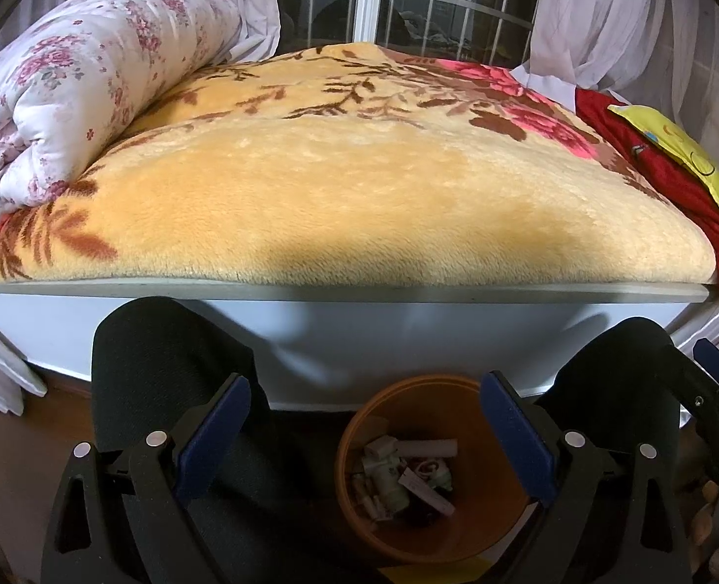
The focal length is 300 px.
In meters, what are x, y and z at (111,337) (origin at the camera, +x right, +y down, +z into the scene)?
(-0.165, 0.030, 0.149)

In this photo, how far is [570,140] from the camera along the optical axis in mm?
393

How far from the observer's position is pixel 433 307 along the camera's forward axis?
265 mm

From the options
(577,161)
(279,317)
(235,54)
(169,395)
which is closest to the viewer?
(169,395)

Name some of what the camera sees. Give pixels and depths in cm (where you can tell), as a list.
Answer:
- orange bin [487,512]
- rolled flowered quilt [69,104]
- orange floral blanket [364,182]: 17.9 cm

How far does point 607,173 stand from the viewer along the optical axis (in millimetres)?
284

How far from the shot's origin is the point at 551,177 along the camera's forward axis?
20.1 cm

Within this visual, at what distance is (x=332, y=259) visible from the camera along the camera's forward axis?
17.5 centimetres

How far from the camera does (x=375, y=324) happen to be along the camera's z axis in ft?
0.932

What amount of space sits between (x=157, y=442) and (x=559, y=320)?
0.371 metres

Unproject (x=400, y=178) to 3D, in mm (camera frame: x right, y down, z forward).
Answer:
(26, -72, 181)

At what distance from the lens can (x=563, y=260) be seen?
0.186 metres

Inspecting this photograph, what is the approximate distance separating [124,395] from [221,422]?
0.340 ft

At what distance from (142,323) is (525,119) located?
1.934 feet

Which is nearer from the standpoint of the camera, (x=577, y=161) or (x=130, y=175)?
(x=130, y=175)

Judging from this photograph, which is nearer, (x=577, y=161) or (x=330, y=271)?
(x=330, y=271)

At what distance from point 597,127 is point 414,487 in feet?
2.889

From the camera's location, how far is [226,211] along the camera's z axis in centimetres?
16.4
